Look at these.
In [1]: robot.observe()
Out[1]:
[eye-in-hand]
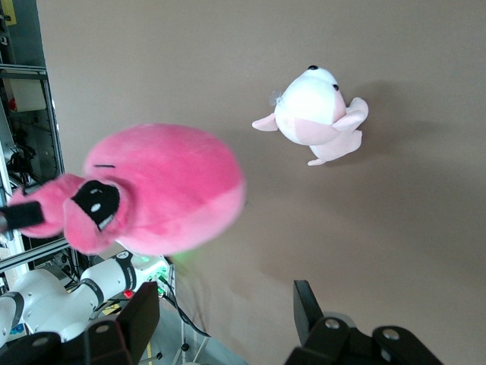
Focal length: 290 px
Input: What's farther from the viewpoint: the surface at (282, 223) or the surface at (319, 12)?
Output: The surface at (282, 223)
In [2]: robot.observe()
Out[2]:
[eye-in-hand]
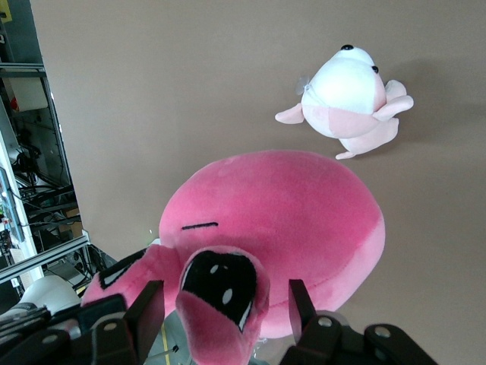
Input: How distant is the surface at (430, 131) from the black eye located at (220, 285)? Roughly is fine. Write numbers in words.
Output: Four hundred twenty-nine millimetres
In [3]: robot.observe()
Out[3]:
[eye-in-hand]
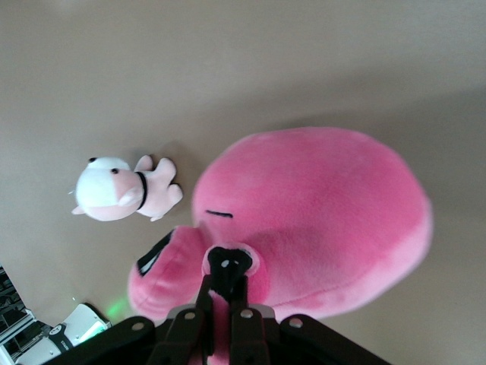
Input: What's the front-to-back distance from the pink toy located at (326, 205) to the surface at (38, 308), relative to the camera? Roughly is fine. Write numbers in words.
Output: One thousand one hundred seventy-seven millimetres
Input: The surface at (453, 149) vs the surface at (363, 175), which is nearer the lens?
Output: The surface at (363, 175)
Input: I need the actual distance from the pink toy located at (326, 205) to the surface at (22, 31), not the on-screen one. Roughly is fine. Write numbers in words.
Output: Seven hundred ninety-one millimetres
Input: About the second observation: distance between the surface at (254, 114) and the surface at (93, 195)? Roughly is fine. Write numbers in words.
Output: Nine hundred thirty-five millimetres
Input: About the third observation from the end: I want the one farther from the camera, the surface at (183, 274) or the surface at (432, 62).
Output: The surface at (183, 274)
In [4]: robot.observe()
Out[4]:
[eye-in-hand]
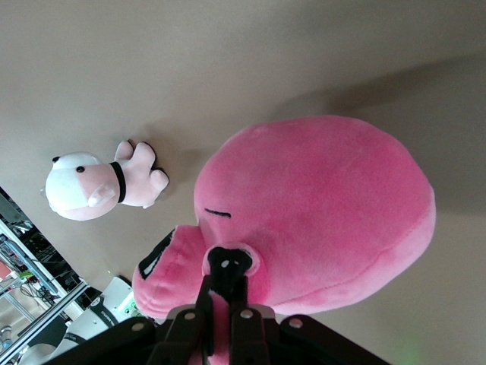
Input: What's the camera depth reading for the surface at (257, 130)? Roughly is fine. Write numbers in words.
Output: Two hundred thirty millimetres
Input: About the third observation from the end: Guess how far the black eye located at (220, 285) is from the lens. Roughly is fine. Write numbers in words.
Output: One hundred sixty-two millimetres
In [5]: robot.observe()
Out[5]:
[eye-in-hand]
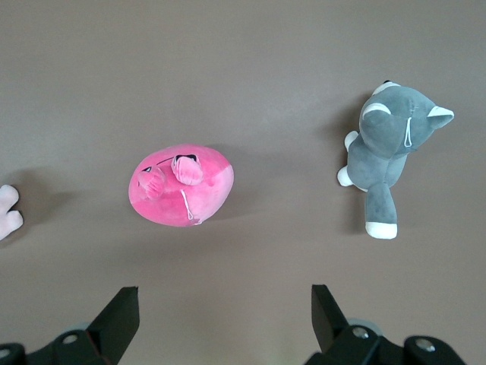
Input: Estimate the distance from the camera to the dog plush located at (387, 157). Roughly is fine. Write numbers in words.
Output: Four hundred ninety-seven millimetres
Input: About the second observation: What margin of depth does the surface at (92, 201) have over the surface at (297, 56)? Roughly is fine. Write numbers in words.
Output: Seven hundred forty millimetres
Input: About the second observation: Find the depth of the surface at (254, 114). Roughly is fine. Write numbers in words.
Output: Six hundred twenty-five millimetres
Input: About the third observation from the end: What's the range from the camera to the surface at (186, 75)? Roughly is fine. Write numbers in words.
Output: Four hundred ninety-four millimetres
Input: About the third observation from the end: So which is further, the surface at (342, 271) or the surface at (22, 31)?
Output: The surface at (22, 31)
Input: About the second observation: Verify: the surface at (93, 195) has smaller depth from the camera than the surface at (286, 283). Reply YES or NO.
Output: NO
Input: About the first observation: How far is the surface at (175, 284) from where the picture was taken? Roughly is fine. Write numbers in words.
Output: One thousand twenty-two millimetres
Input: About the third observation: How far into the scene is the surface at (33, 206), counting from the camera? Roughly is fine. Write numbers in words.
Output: Nine hundred seventy-six millimetres
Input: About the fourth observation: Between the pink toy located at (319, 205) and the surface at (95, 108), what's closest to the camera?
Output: The pink toy located at (319, 205)
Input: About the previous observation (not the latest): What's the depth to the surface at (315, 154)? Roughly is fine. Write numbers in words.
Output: Two hundred three millimetres
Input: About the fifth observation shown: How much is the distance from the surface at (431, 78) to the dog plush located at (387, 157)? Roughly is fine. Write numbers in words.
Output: Two hundred thirty-two millimetres
